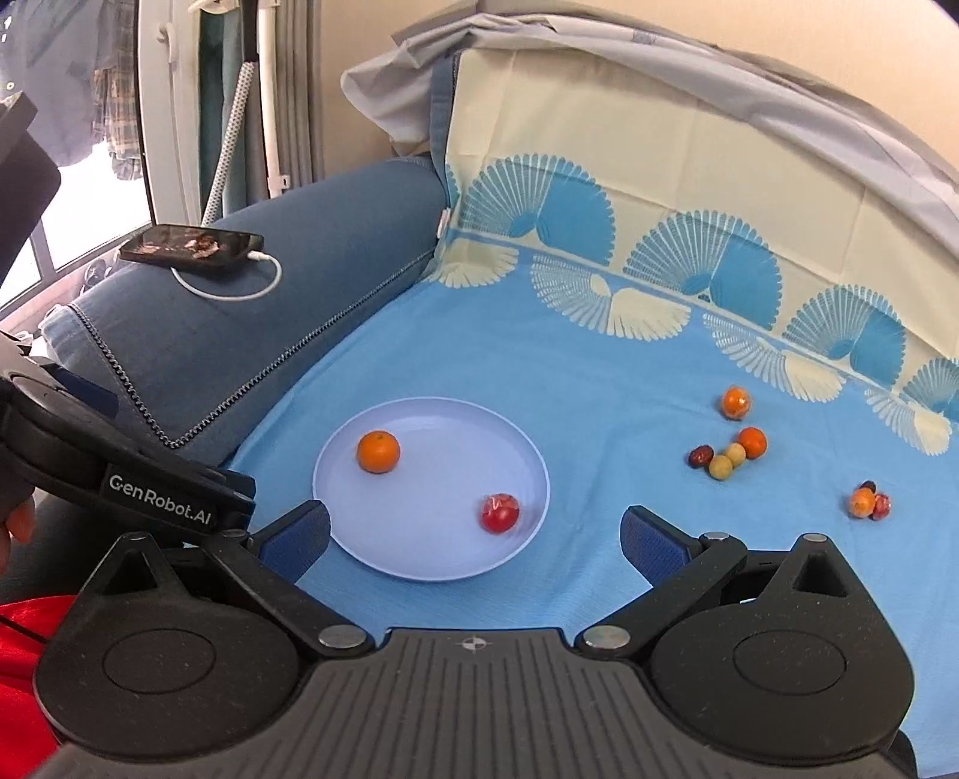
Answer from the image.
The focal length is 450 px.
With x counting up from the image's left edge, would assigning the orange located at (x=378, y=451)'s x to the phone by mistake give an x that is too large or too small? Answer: Too large
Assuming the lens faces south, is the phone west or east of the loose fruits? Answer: East
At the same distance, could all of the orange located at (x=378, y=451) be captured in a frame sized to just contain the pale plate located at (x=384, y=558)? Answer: Yes
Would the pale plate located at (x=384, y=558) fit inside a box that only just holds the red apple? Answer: No
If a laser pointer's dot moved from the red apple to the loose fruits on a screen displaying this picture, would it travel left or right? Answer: Right
